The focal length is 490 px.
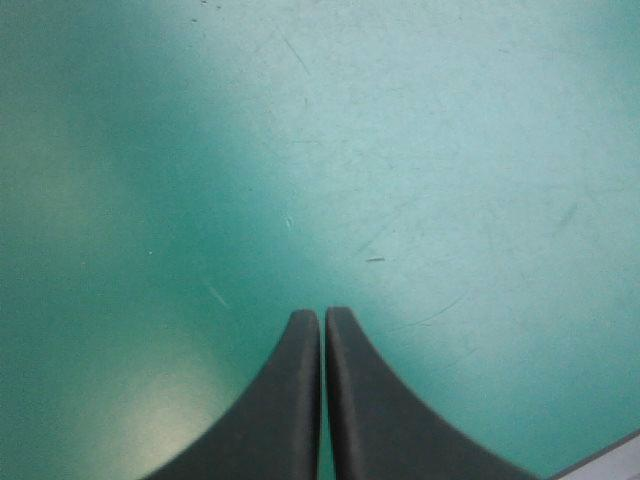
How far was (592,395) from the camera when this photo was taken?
0.242 m

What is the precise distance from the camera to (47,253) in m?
0.280

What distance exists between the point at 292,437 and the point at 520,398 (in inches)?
8.41

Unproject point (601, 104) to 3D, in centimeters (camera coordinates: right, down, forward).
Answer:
(15.5, -6.1, 27.2)

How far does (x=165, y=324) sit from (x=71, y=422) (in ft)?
0.220

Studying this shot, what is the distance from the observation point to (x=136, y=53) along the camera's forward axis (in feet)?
0.997

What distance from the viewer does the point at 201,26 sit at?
0.304 m

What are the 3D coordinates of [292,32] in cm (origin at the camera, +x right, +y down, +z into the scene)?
(-1.4, -11.0, 29.8)

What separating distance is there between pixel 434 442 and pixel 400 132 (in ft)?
0.752

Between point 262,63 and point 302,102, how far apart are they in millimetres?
35

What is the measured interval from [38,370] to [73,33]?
20.0cm

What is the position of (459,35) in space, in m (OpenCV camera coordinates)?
(0.083, -0.104, 0.288)

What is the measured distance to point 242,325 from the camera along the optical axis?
26.2 centimetres

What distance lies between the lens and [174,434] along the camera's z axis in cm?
25.3

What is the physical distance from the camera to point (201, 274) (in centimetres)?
27.0

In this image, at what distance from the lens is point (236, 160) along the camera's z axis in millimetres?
283

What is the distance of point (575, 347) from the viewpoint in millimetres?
247

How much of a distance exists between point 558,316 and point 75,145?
282mm
